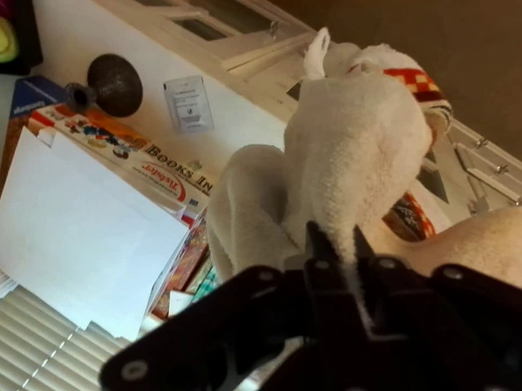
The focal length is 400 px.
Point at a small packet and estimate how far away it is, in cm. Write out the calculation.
Location: (187, 103)
Edges: (181, 78), (194, 132)
Size in pixels = √((194 - 181)² + (132 - 78)²) = 56 px
Physical size ≈ 8.1 cm
Depth = focal length × physical size / size in pixels = 400 × 8.1 / 56 = 57.9 cm
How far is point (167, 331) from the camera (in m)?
0.096
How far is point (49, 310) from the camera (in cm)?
66.5
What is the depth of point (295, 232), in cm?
16.0
